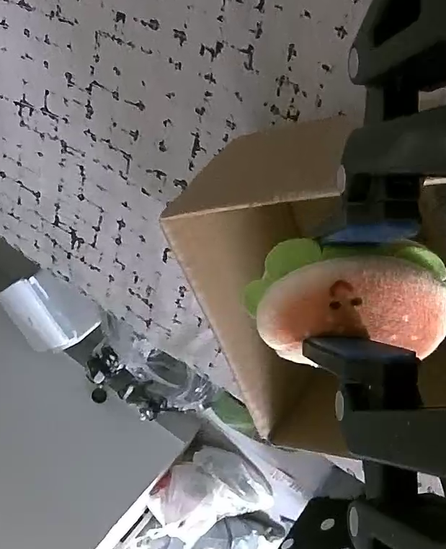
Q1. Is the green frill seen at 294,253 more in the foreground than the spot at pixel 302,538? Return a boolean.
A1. True

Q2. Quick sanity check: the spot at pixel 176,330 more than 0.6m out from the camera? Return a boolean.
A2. False

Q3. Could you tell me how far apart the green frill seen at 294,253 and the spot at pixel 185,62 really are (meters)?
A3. 0.202

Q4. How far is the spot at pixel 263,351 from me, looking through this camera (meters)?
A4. 0.297

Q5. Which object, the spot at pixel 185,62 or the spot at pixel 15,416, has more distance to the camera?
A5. spot at pixel 15,416

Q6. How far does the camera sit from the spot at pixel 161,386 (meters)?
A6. 1.216

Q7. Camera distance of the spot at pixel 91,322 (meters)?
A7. 1.290

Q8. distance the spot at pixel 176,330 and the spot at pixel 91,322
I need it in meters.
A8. 0.903

